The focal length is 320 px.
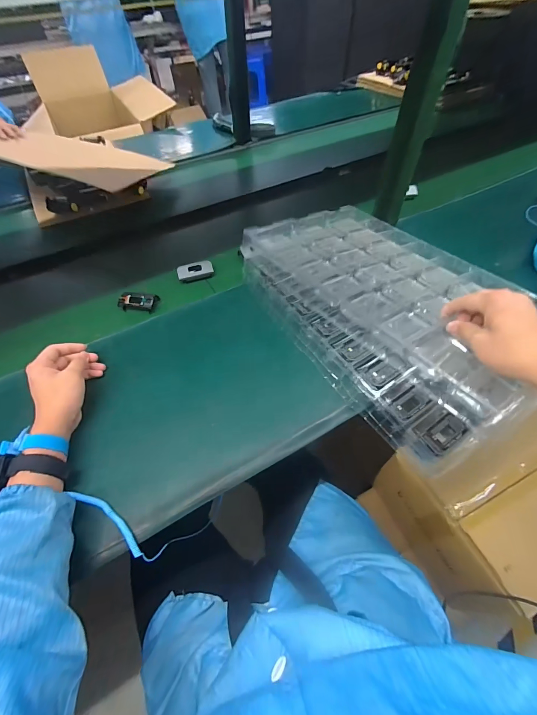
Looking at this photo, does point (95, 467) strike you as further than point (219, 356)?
No

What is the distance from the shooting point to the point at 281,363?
1.922 feet

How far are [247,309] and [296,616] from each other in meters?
0.473

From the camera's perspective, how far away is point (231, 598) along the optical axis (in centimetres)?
43.5

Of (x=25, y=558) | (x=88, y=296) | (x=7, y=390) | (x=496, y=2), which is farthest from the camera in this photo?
(x=496, y=2)

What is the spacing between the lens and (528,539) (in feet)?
1.834

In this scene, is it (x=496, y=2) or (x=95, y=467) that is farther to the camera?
(x=496, y=2)

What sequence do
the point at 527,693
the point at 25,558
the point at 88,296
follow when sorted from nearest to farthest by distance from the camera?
the point at 527,693, the point at 25,558, the point at 88,296

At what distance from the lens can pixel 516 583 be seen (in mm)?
531

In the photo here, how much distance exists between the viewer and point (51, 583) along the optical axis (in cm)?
32.0

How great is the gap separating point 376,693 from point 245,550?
93.1cm

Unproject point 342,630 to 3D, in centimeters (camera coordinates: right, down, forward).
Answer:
(7.2, 26.5, 30.7)

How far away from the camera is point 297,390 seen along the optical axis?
568 millimetres

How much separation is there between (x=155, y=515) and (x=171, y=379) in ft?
0.684

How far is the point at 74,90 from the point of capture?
143.8 centimetres

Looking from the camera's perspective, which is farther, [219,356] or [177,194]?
[177,194]

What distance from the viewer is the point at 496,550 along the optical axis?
0.554 metres

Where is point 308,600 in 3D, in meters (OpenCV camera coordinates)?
(0.050, 0.305, 0.398)

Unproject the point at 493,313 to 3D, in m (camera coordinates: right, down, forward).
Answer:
(0.247, -0.048, 0.348)

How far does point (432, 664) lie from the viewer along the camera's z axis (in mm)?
227

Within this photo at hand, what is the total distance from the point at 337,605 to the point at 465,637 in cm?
78.3

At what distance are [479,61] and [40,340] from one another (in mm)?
1866
